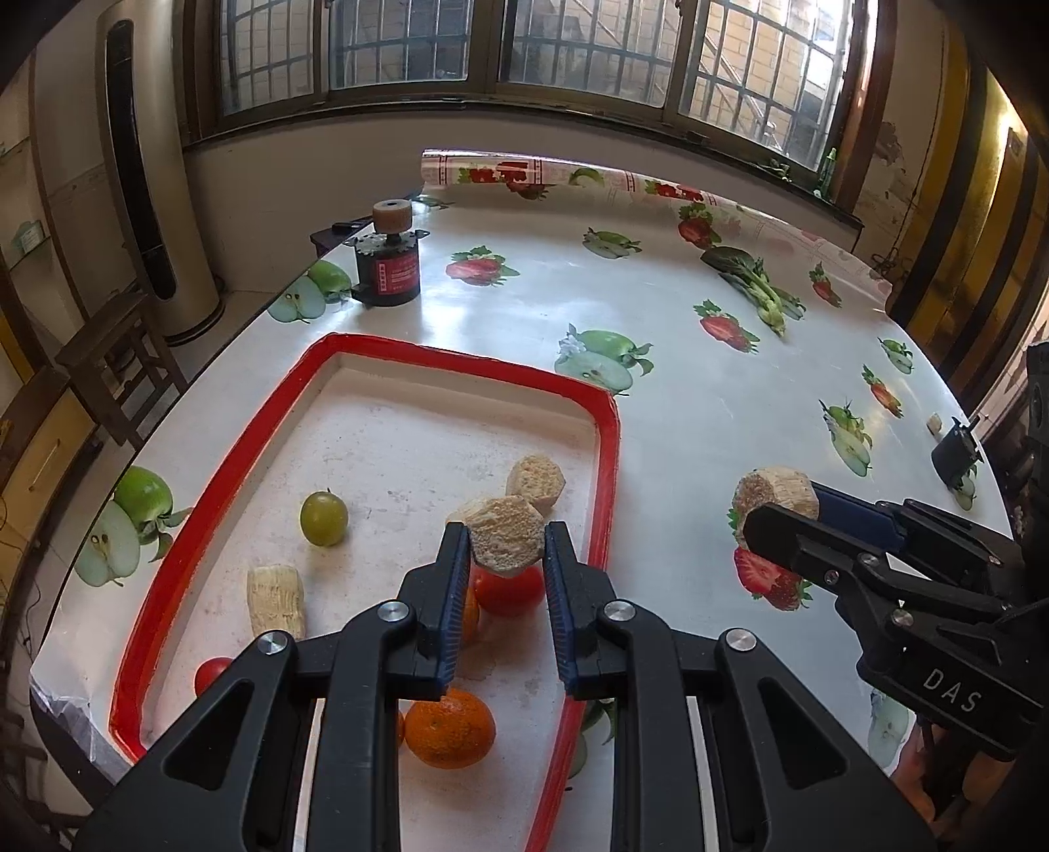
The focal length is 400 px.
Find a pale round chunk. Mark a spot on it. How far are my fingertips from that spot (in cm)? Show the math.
Where the fingertips would meet: at (503, 535), depth: about 13.1 cm
Pale round chunk: at (533, 477), depth: about 19.8 cm
Ahead = object depth - fingertip depth = 19.8 - 13.1 = 6.7 cm
Right of the fingertips: about 1.5 cm
Down from the fingertips: about -1.1 cm
Straight-line distance = sqrt(ahead^2 + right^2 + down^2) = sqrt(6.7^2 + 1.5^2 + (-1.1)^2) = 7.0 cm
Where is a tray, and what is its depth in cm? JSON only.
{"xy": [410, 430], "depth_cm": 24.8}
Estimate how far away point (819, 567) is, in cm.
9.2
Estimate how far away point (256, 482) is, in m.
0.210
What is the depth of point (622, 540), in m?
0.213
